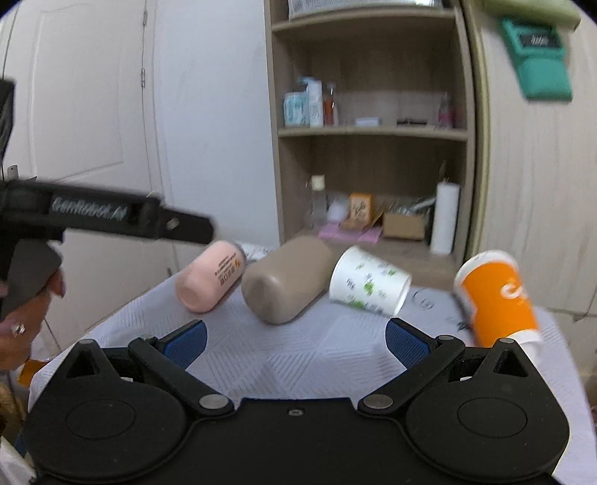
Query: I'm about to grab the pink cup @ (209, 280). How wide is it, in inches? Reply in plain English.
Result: The physical width of the pink cup @ (209, 280) comes out to 2.4 inches.
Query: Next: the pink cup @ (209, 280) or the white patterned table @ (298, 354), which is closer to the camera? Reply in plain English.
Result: Of the pink cup @ (209, 280) and the white patterned table @ (298, 354), the shallower in depth is the white patterned table.
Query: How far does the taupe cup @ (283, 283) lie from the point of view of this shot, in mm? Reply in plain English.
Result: From where the picture was taken, the taupe cup @ (283, 283) is about 283 millimeters away.
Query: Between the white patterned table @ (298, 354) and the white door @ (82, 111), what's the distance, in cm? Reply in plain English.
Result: The direct distance between the white patterned table @ (298, 354) and the white door @ (82, 111) works out to 127.8 centimeters.
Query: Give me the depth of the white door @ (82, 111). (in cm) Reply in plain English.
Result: The range from the camera to the white door @ (82, 111) is 79.7 centimeters.
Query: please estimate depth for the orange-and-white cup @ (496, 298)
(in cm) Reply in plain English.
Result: From the viewpoint of this photo, the orange-and-white cup @ (496, 298) is 22.2 centimeters away.
